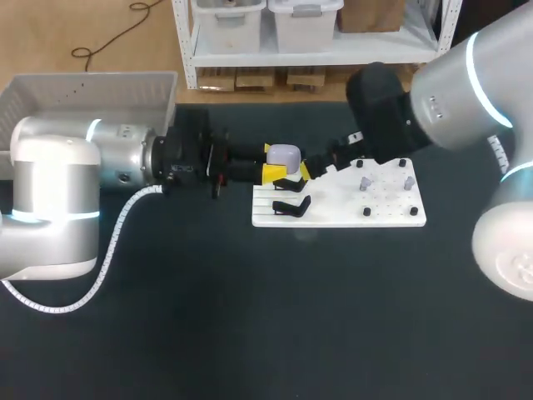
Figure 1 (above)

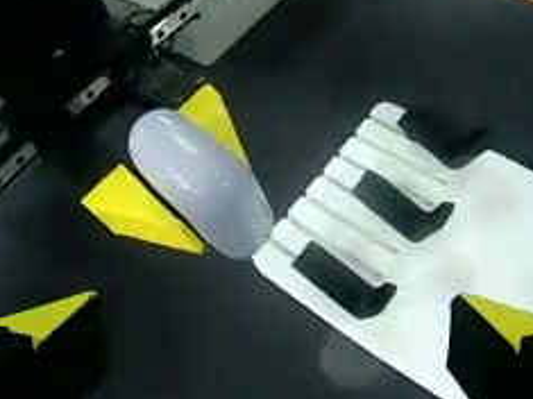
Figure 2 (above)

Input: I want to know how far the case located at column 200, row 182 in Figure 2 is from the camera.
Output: The distance from the camera to the case located at column 200, row 182 in Figure 2 is 13.4 centimetres.
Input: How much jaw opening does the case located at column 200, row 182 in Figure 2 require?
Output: The span of the case located at column 200, row 182 in Figure 2 from edge to edge is 2.3 centimetres.
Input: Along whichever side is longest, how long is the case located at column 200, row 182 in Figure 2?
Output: Lengthwise, the case located at column 200, row 182 in Figure 2 comes in at around 5.5 centimetres.
